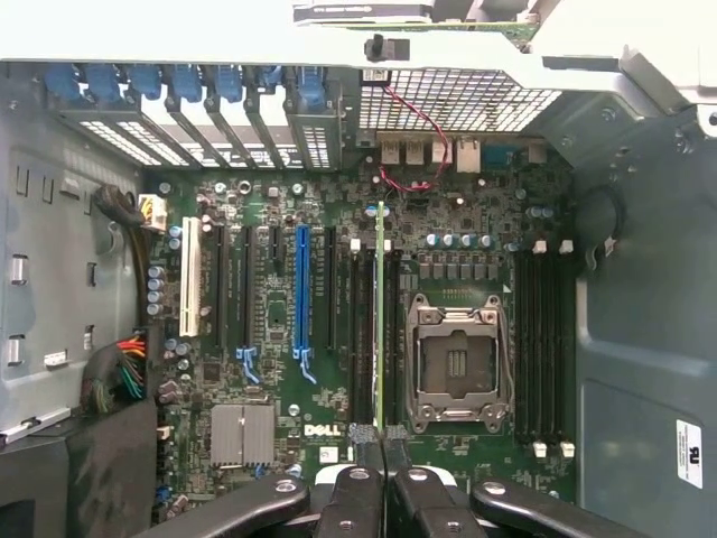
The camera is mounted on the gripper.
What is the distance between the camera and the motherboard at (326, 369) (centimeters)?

32.9 centimeters.

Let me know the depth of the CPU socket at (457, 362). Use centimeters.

Approximately 32.9 centimeters.

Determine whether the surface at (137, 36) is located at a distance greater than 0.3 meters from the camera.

no

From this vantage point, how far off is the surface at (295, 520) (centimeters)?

Looks like 9.5 centimeters.

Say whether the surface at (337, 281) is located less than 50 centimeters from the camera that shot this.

yes

